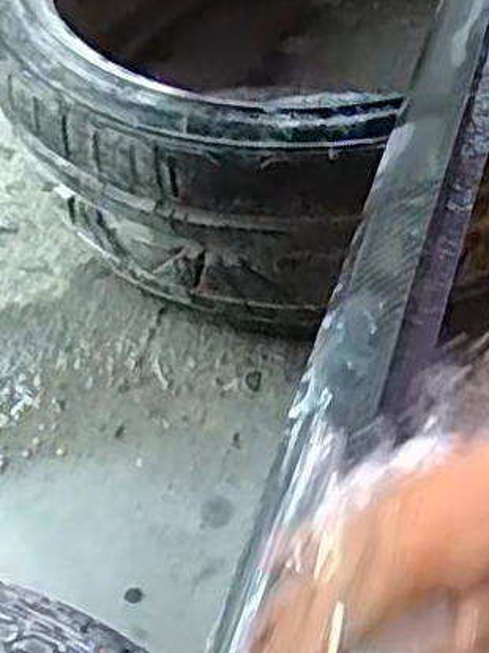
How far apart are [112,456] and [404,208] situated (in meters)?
0.388

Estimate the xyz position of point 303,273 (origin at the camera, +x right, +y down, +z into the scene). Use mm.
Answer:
(50, -45, 749)

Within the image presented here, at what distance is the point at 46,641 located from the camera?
492 millimetres

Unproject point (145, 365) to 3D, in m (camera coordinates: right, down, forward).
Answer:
(-0.091, 0.035, 0.862)

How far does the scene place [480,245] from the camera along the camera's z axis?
0.714 metres

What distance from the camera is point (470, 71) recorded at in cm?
61.2

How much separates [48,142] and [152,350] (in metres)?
0.221

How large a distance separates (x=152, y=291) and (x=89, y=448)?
151mm

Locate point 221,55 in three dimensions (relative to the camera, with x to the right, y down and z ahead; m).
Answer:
(-0.028, -0.344, 1.135)

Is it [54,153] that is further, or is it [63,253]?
[63,253]

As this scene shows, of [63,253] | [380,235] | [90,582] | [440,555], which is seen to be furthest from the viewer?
[63,253]

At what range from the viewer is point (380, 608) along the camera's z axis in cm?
35.0

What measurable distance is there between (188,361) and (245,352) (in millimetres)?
54

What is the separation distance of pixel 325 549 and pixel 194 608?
0.334m

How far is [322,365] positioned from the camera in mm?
501

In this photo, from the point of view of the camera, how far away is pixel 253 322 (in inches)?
32.48

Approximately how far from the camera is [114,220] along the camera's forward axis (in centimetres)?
77.7

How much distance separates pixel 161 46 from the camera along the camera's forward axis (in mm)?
1135

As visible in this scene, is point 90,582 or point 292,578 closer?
point 292,578

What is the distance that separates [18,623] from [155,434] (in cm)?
32.7

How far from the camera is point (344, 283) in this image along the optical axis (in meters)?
0.535

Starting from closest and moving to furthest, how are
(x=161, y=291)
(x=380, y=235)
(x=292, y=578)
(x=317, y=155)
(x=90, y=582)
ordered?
(x=292, y=578) → (x=380, y=235) → (x=317, y=155) → (x=90, y=582) → (x=161, y=291)
